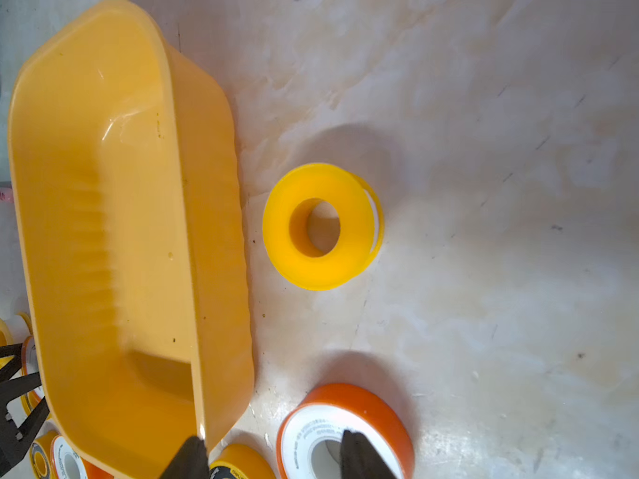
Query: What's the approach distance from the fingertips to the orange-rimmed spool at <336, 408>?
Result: 5.6 centimetres
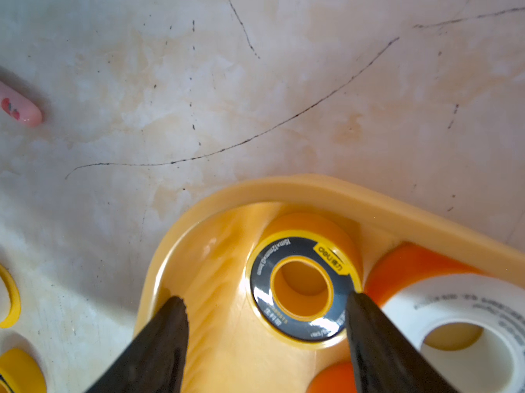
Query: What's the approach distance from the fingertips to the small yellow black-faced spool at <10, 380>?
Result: 4.6 centimetres
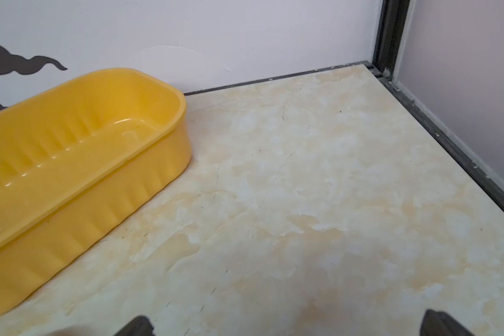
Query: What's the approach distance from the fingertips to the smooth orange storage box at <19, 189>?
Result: 18.7 centimetres
